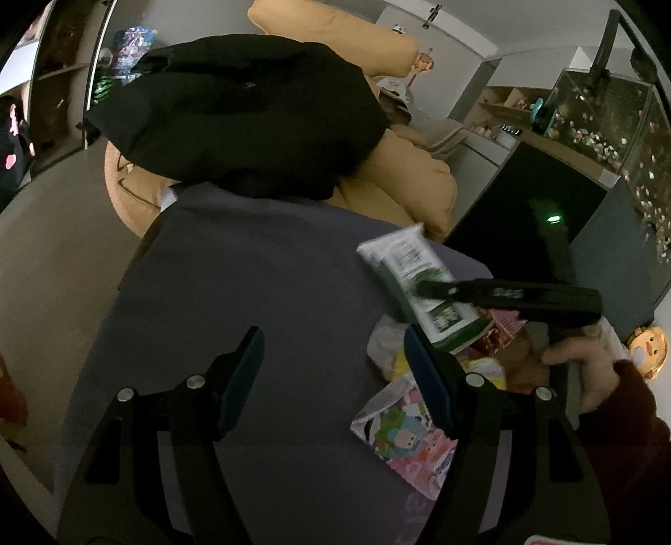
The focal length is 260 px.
Where in the image can you see a dark cabinet? Don't guess: give not visible if it isn't shown.

[524, 235]

Order the surface at [325, 341] and the surface at [328, 268] by distance to the camera: which is closest?

The surface at [325, 341].

Which is at a greater distance from the camera, the surface at [405, 400] or the surface at [340, 334]?

The surface at [340, 334].

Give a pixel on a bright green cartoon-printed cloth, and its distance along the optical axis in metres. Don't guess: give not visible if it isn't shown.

not visible

Locate a black garment with one point. Don't guess: give not visible if it isn't shown.

[235, 113]

